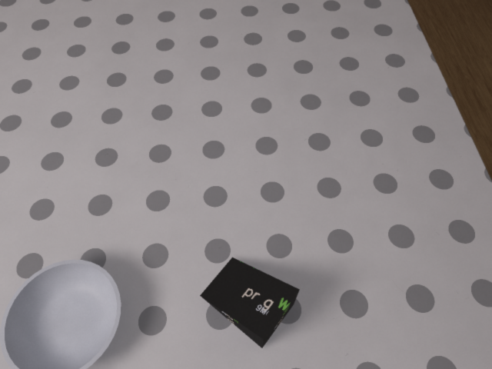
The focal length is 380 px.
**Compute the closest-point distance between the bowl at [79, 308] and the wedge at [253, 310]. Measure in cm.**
~6.0 centimeters

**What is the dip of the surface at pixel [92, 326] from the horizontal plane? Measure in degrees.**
~0°

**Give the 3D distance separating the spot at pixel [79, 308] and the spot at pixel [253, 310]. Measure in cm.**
~13.9 centimeters

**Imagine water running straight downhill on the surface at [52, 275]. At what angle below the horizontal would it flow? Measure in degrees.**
~60°

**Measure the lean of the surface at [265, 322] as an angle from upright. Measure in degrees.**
~54°

